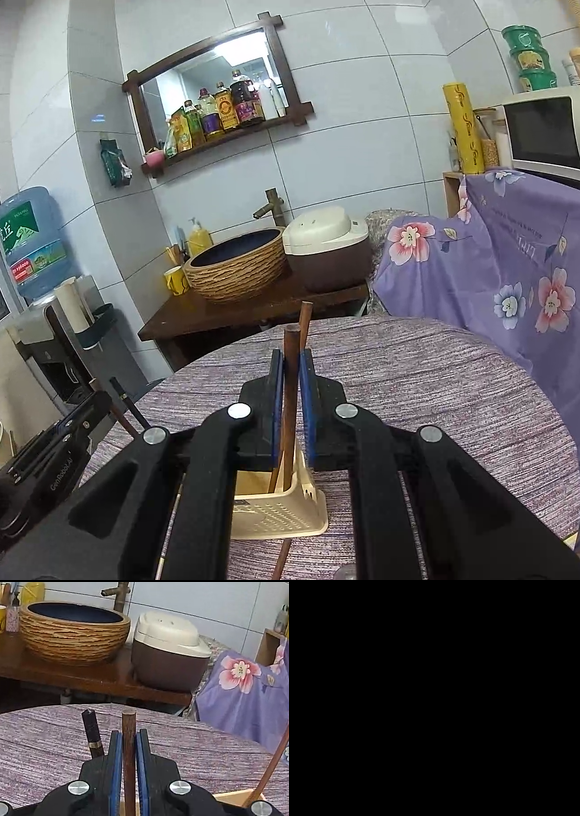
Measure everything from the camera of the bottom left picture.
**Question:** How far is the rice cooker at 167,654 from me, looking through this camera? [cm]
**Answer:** 68.3

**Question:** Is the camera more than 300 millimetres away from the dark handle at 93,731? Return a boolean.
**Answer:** false

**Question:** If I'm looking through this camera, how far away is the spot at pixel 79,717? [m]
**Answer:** 0.536

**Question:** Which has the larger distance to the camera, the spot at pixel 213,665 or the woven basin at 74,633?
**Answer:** spot at pixel 213,665

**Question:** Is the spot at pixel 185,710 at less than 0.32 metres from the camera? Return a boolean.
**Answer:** false

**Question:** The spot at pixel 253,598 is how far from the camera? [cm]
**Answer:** 112.0

